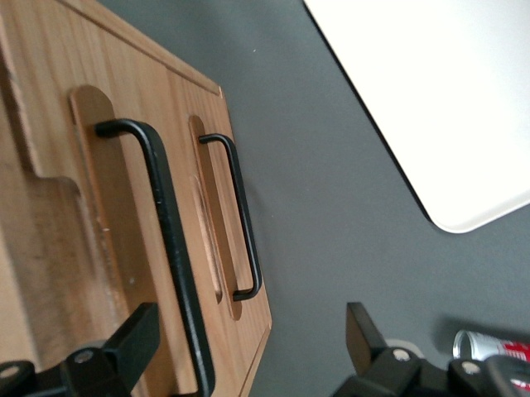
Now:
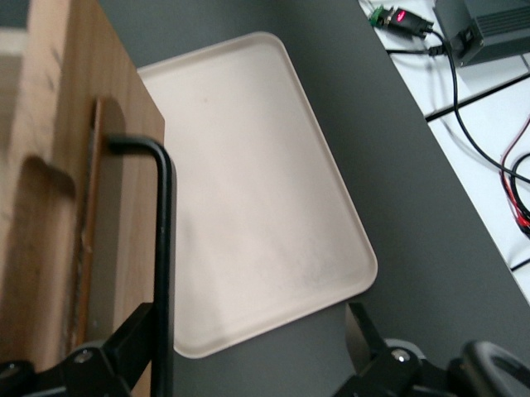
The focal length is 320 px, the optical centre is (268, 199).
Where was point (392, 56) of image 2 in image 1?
out of view
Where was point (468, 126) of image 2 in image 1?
out of view
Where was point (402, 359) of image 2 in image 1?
on the gripper
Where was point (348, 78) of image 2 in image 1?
out of view
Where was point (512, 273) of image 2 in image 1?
out of view
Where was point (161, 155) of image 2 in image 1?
moved
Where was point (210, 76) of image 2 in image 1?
out of view
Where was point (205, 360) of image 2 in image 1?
[471, 230]
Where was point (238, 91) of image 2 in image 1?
out of view
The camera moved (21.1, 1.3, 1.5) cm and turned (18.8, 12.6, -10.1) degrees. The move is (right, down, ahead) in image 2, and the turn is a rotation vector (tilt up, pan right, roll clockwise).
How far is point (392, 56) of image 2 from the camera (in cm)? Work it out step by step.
Same point in image 1: out of view, so can't triangulate
Depth by eye ≈ 49.2 cm
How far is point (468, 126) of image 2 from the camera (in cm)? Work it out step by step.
Same point in image 1: out of view, so can't triangulate
Depth by eye ≈ 46.7 cm
